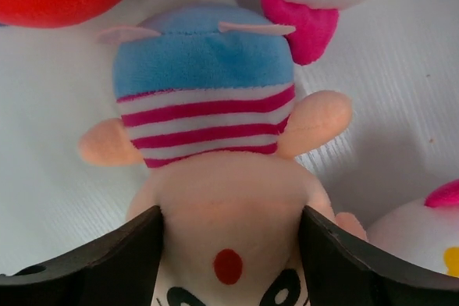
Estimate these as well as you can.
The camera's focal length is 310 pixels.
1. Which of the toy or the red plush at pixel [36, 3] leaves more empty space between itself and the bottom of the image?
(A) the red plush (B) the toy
A
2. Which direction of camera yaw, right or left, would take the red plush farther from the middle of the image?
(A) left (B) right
B
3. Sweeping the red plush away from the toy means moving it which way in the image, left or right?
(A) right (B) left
B
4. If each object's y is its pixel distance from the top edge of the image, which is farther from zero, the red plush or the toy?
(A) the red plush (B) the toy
B
